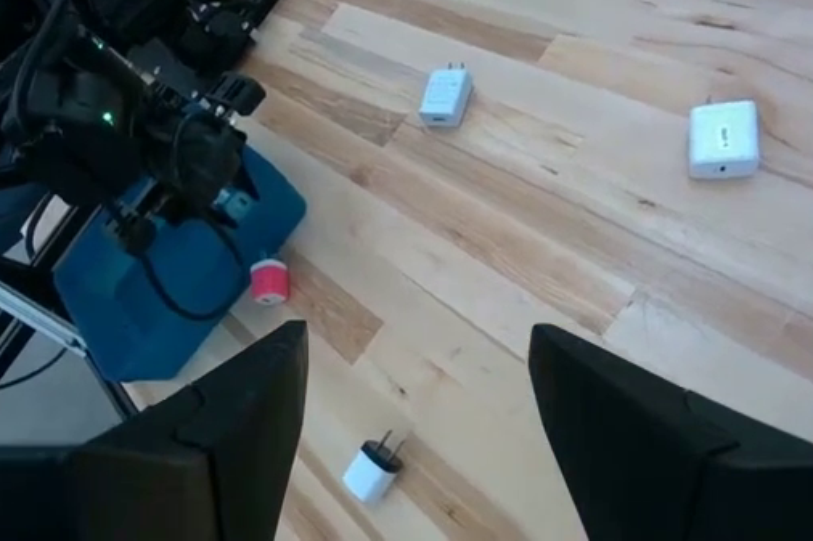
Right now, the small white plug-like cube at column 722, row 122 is 351 millimeters from the gripper tips.
